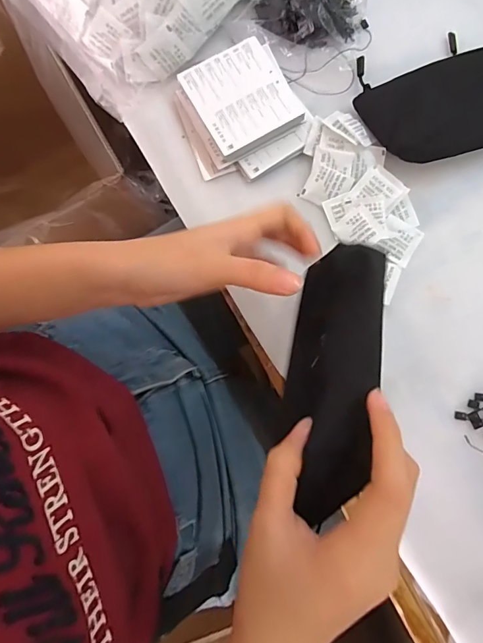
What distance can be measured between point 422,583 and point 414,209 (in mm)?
331

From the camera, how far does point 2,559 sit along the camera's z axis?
0.259 metres

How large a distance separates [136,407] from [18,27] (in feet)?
2.340

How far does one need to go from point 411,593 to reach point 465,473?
0.355ft

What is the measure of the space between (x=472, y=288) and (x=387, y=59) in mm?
258

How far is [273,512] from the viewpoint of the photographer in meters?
0.240

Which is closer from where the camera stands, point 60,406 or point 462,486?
point 60,406

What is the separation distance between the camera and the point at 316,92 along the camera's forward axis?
0.417 metres

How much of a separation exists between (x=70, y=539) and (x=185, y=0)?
45.0 cm

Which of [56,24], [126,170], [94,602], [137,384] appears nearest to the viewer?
[94,602]

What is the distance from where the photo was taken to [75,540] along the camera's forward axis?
0.985ft

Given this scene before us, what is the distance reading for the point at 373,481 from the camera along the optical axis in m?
0.209

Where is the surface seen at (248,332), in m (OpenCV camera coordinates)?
(0.012, 0.004, 0.422)

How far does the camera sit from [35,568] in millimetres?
275

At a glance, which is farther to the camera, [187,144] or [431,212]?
[187,144]

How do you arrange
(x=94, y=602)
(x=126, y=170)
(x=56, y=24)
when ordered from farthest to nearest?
(x=126, y=170)
(x=56, y=24)
(x=94, y=602)

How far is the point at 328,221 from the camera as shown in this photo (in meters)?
0.409

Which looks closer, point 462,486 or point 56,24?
point 462,486

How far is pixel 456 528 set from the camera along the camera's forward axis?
392mm

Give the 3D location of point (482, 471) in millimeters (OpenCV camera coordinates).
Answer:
(220, 130, 387)

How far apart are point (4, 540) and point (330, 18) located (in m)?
0.483

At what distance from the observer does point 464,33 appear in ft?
1.277

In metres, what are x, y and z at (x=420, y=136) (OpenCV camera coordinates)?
(0.174, -0.181, 0.366)
